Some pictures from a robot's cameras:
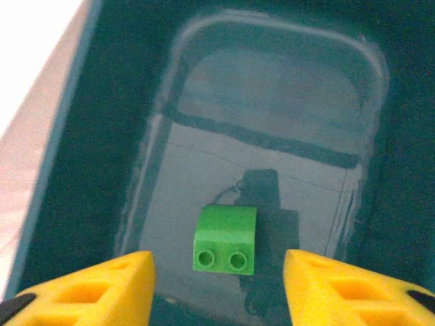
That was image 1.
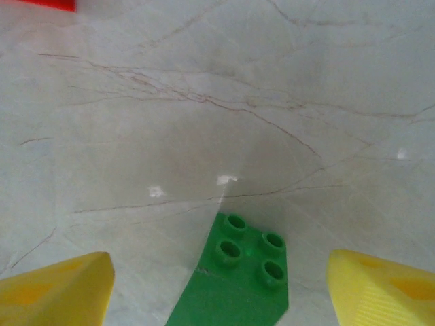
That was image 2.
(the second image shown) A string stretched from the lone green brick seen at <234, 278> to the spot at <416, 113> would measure 7.8 cm.
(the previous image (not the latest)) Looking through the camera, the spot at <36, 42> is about 19.1 cm away.
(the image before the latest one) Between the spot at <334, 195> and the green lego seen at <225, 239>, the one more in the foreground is the green lego seen at <225, 239>.
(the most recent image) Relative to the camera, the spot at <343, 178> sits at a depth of 9.5 cm.
